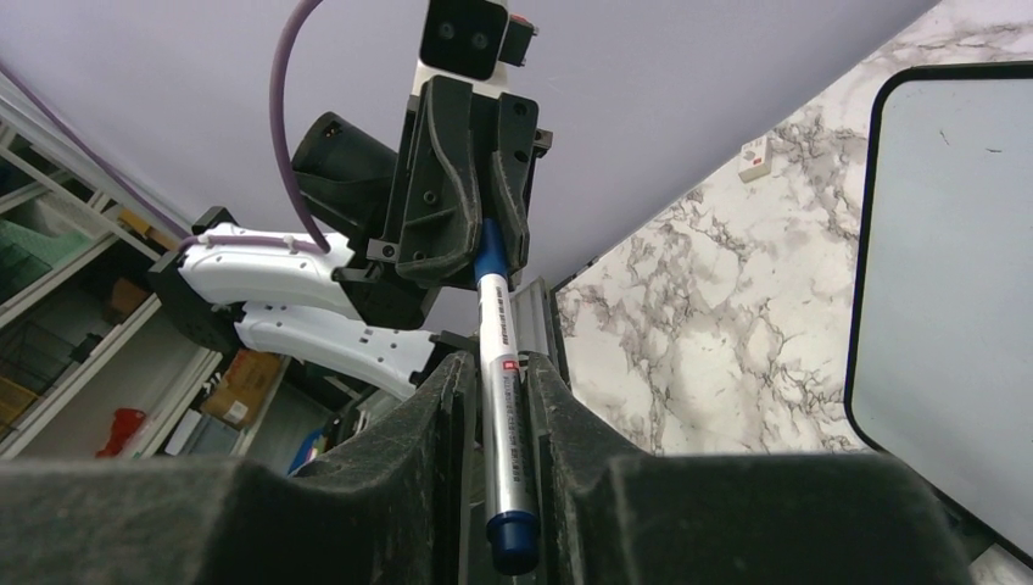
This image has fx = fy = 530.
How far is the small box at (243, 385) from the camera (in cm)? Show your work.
Actual span: about 18.8 cm
Opposite edges: (224, 375), (265, 397)
Span in the image = sqrt((265 - 224)^2 + (397 - 375)^2) = 47 px
Depth = focal length * actual span / span in the image = 530 * 18.8 / 47 = 212.0 cm
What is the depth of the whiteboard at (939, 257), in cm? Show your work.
Actual span: about 20.6 cm
Opposite edges: (939, 70), (939, 489)
Span in the image = 489 - 70 = 419 px
Depth = focal length * actual span / span in the image = 530 * 20.6 / 419 = 26.1 cm
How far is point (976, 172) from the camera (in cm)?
21.6
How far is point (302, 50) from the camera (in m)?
0.626
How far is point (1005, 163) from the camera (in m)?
0.204
